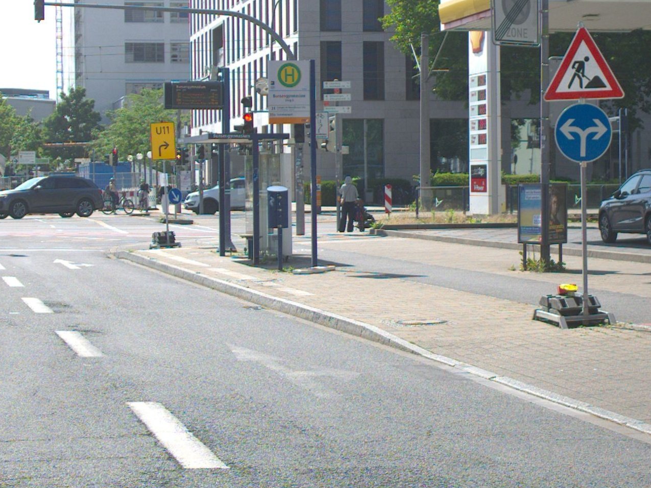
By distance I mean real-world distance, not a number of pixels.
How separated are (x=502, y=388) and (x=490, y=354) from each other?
95.4 inches

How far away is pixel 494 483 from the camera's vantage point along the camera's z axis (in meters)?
9.32

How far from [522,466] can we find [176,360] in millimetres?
6246

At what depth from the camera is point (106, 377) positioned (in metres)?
14.2

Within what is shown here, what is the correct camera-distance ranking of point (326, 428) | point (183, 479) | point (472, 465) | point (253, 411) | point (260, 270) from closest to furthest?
1. point (183, 479)
2. point (472, 465)
3. point (326, 428)
4. point (253, 411)
5. point (260, 270)

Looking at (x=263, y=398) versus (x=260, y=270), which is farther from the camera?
(x=260, y=270)

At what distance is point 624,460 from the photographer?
10216mm

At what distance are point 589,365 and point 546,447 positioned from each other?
4322 mm

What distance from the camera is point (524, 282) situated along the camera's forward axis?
24644 mm

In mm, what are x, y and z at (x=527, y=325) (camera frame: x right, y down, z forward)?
(2088, 841, 18155)

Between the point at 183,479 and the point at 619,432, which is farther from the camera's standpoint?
the point at 619,432

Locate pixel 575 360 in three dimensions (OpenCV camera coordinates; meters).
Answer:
(2.19, 1.01, 15.36)

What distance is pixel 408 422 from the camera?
38.4 ft

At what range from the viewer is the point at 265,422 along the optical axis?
38.1 ft

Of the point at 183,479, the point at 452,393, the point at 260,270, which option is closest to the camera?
the point at 183,479

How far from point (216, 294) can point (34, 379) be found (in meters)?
12.1

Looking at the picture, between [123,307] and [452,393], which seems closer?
[452,393]

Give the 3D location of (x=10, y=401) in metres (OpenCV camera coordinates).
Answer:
(-2.24, 1.12, 12.43)

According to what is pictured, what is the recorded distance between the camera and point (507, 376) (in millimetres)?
14608

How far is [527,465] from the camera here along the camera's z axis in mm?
9998

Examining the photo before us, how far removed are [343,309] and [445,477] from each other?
11537mm

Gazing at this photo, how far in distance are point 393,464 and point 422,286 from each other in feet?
48.0

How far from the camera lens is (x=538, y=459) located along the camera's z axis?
10.2m
